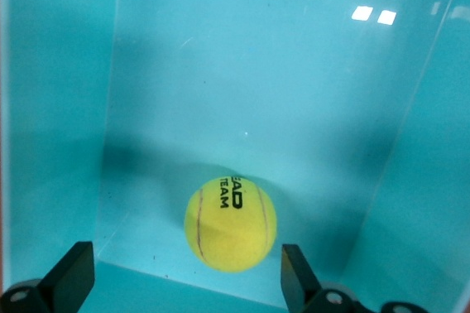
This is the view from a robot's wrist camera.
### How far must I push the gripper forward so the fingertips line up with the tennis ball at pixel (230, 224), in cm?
3.5 cm.

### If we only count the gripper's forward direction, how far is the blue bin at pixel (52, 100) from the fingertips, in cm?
2.7 cm.

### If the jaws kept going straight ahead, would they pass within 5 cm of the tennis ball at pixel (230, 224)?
Yes.

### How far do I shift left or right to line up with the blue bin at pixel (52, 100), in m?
0.079 m to the left.

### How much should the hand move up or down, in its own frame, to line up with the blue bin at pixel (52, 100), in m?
0.077 m up.

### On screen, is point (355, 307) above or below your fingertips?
Below.

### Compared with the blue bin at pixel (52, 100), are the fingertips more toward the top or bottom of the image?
Bottom.

